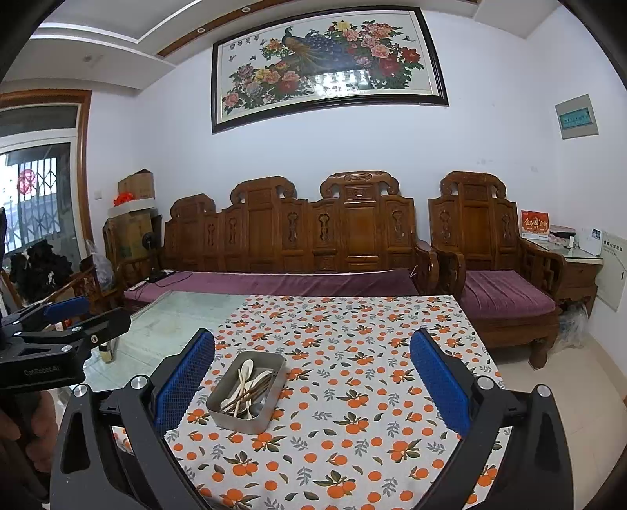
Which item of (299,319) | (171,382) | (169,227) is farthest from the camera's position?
(169,227)

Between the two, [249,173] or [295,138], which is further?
[249,173]

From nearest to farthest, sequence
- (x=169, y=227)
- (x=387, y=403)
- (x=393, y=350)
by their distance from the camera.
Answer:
(x=387, y=403), (x=393, y=350), (x=169, y=227)

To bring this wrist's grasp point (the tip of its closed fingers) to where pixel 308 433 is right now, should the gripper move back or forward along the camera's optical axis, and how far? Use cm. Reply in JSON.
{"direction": "forward", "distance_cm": 24.4}

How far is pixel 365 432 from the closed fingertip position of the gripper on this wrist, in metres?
0.374

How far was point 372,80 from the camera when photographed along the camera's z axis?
127.6cm

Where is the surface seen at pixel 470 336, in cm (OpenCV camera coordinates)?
(46.7, 21.1, 58.0)

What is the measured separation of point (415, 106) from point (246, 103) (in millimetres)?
1258

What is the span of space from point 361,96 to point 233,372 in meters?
1.715

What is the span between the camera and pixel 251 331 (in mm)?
749

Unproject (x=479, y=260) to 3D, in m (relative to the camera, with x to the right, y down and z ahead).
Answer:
(1.102, -0.028, 1.321)

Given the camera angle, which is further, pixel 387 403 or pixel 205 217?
pixel 205 217

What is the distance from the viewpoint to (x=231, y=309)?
919 millimetres

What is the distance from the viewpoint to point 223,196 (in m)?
1.806

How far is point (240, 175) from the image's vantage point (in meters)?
1.724

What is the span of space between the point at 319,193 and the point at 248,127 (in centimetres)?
78.6

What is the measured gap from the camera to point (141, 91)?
1705 mm

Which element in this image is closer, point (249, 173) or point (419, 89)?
point (419, 89)

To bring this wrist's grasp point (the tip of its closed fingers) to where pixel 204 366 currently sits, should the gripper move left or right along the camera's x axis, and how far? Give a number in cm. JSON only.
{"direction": "left", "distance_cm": 5.3}

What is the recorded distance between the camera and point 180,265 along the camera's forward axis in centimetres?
194.1

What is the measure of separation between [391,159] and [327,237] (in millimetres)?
690

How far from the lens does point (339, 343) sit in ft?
2.155

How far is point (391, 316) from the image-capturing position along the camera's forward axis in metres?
0.761

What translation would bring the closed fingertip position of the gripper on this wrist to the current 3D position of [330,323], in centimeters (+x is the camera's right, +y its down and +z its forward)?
(5.9, 15.3, 63.5)

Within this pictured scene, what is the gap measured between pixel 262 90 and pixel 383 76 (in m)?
0.907

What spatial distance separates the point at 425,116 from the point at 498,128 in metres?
0.591

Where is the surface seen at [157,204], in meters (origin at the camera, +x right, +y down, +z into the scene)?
(-1.546, -0.607, 2.007)
